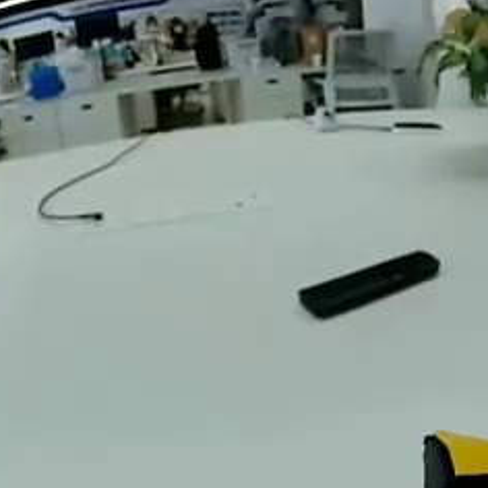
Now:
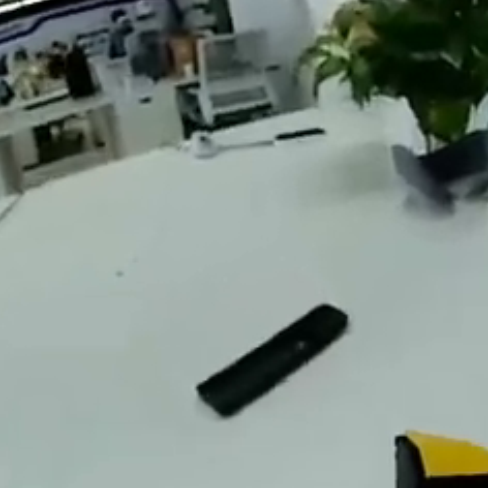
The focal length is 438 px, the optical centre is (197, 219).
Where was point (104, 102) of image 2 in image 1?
[231, 76]
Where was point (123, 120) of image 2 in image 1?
[247, 97]
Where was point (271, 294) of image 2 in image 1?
[375, 241]
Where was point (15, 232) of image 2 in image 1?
[141, 163]
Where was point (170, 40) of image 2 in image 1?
[301, 28]
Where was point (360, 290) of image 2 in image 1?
[454, 251]
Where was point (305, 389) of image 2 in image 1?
[394, 315]
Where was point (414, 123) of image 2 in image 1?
out of view
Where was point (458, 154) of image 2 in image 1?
out of view
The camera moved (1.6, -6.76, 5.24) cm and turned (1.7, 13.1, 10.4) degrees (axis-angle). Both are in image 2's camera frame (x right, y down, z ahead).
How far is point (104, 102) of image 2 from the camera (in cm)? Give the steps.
Same point in image 1: (231, 76)
Lens distortion: too large to triangulate
Estimated depth ≈ 275.9 cm
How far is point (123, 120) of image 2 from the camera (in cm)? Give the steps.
Same point in image 1: (247, 97)
Lens distortion: small
Corrected for the turn = (247, 97) rotated by (-1.7, -13.1, -10.4) degrees = (125, 112)
Disparity in y = 112 − 120 = -8 px, too small to triangulate
Estimated depth ≈ 274.1 cm
